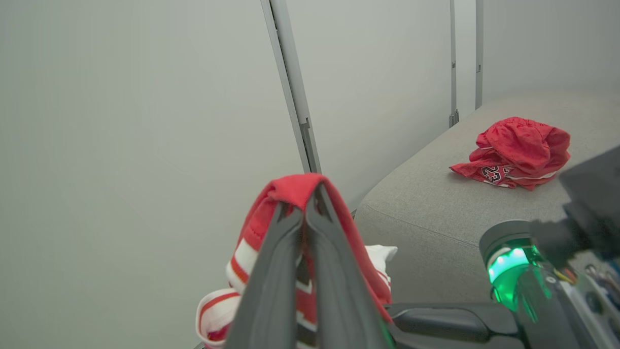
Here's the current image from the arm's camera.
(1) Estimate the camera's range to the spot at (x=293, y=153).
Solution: ~75.3cm
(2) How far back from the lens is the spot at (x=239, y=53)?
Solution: ~58.8cm
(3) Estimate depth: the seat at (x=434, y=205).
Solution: ~47.7cm
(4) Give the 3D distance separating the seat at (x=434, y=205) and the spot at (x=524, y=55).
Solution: ~114.7cm
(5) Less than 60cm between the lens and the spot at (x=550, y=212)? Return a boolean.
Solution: true
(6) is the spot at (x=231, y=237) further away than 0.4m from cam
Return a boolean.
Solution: true
